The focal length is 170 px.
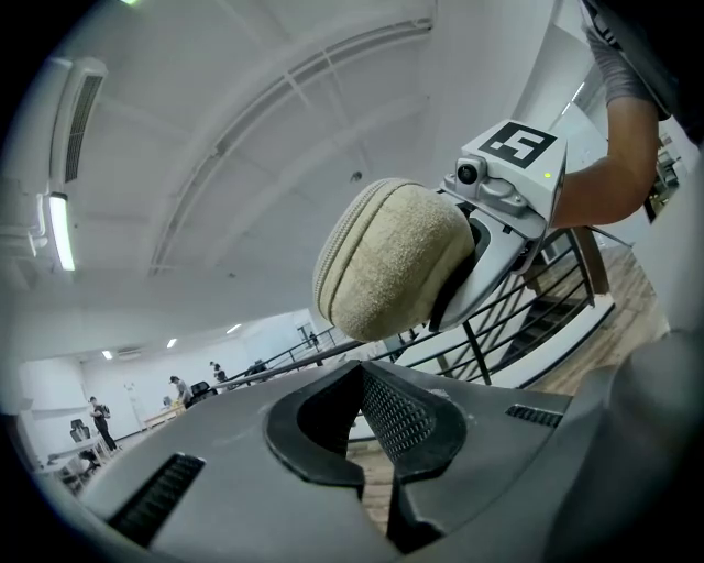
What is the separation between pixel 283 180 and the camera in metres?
2.78

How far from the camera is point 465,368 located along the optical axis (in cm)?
277.4

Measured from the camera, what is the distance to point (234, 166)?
6.646 feet

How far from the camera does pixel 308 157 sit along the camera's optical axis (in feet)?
8.53

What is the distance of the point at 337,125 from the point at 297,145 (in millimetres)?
757

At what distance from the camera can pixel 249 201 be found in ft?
9.10

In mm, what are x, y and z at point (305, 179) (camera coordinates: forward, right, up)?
(2985, -1064, 2007)

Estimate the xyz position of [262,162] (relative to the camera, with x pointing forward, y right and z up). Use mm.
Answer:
(2244, -1613, 1980)

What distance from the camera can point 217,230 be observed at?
2.85 meters

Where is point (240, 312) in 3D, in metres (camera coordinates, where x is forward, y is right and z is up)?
(4.474, -3.625, -1.028)

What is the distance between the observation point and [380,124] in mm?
2481

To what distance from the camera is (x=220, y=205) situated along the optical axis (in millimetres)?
2460

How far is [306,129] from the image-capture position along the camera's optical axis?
208.5cm

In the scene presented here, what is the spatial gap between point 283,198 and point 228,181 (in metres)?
1.15
